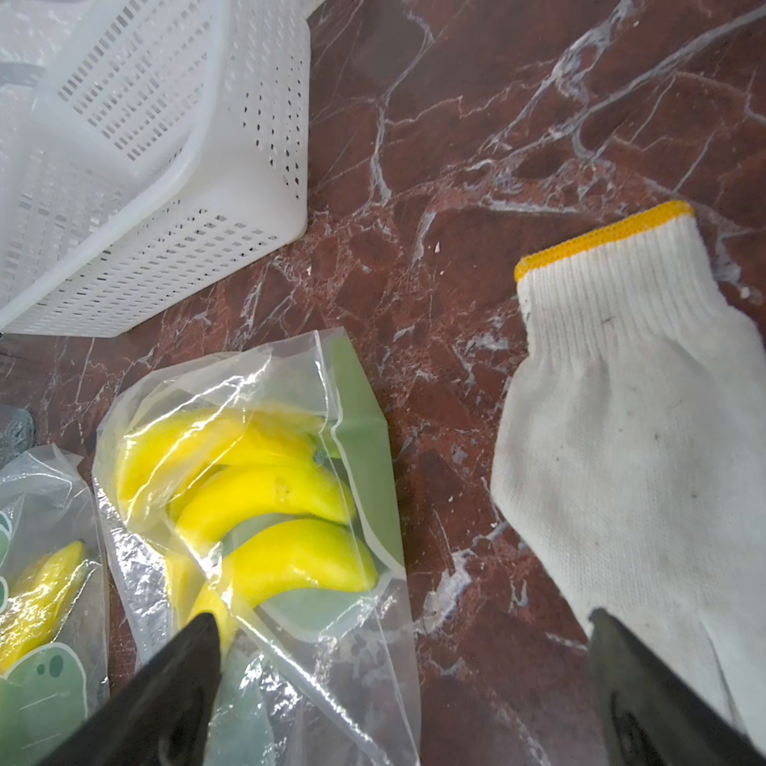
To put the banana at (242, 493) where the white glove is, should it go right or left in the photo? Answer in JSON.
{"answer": "right"}

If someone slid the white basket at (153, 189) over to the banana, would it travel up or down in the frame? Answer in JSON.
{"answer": "down"}

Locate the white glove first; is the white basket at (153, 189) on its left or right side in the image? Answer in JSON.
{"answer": "left"}

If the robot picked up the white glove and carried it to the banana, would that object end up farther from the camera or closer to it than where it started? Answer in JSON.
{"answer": "farther"}

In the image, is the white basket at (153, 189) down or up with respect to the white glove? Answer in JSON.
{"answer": "up"}

